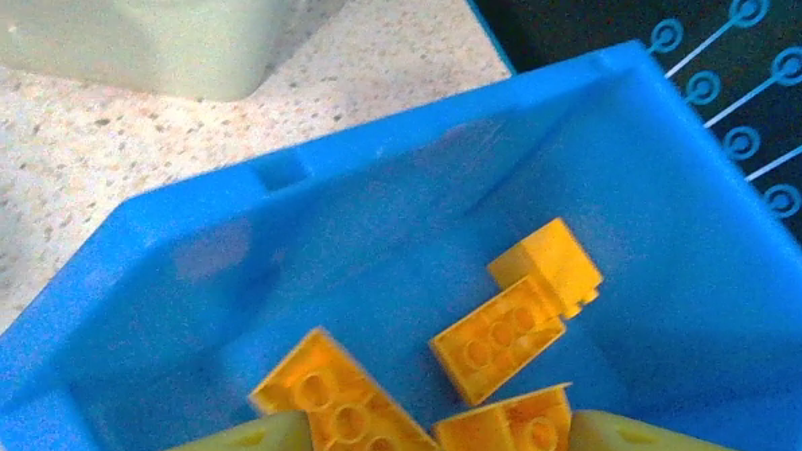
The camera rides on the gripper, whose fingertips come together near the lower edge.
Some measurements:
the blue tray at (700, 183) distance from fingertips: 170 mm
